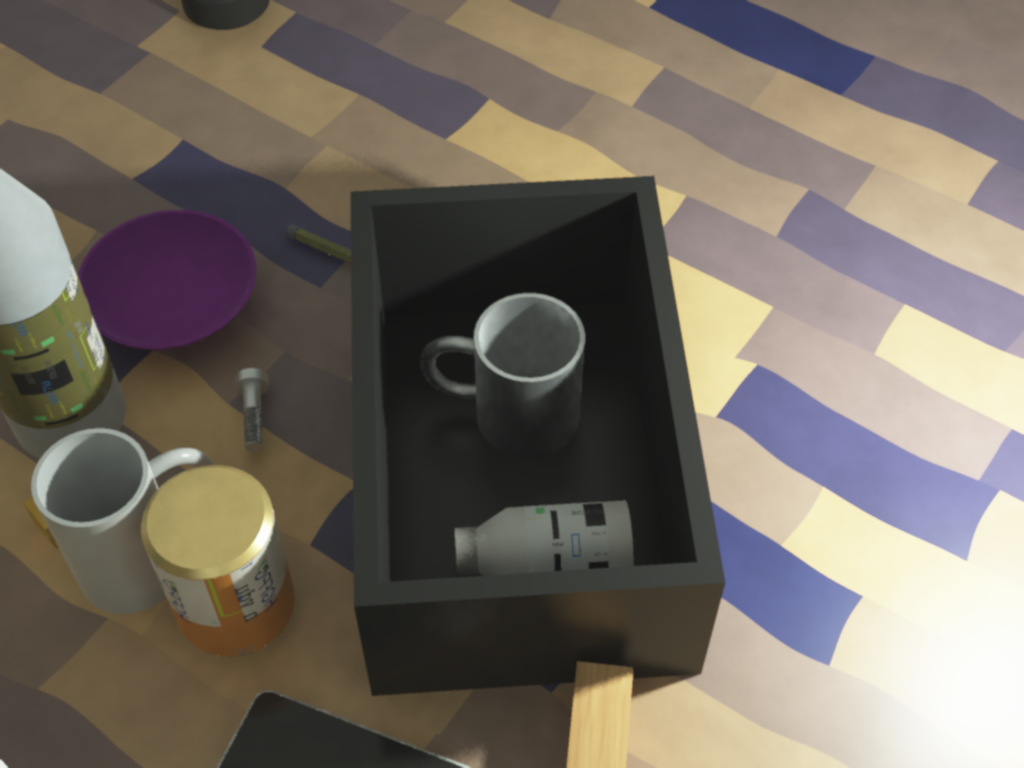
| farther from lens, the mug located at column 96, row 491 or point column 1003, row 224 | point column 1003, row 224 |
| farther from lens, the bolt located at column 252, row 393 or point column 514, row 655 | the bolt located at column 252, row 393 |
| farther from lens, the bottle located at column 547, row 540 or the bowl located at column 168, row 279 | the bowl |
